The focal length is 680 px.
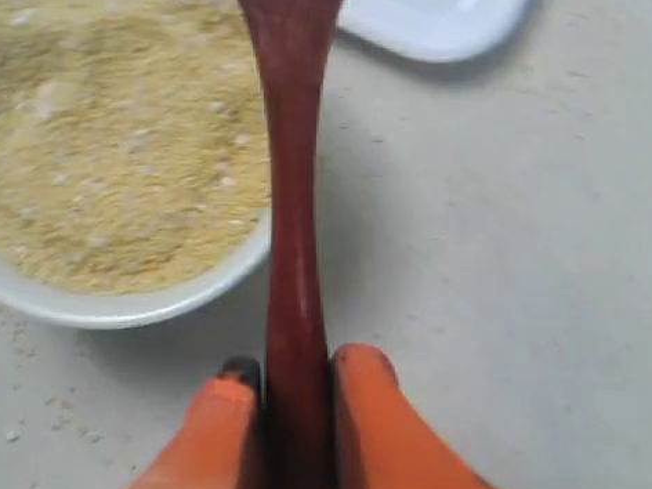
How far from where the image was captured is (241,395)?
0.329ft

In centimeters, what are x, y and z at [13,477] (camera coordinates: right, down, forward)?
(-11.4, 8.5, 24.7)

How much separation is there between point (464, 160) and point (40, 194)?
14.6cm

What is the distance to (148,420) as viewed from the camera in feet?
0.813

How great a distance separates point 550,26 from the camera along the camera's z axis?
9.86 inches

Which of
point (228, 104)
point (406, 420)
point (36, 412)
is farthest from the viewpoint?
point (36, 412)

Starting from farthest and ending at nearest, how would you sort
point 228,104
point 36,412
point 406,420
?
point 36,412
point 228,104
point 406,420

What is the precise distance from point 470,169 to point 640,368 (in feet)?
0.301

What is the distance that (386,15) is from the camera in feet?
0.807

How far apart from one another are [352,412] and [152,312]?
0.360 feet

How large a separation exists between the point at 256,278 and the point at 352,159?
0.184 feet

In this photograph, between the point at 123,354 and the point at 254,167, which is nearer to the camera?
the point at 254,167

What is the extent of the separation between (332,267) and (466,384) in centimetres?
6.4

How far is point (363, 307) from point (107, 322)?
0.095m

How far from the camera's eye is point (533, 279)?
0.819 ft

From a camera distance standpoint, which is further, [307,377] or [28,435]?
[28,435]

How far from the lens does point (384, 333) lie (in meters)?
0.249

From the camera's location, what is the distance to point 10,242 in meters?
0.204

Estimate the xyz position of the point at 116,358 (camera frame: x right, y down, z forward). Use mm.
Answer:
(-77, 42, 248)

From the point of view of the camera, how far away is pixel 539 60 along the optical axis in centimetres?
25.0

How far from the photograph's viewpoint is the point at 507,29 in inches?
9.57

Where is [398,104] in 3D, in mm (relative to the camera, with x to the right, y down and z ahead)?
(26, -51, 250)
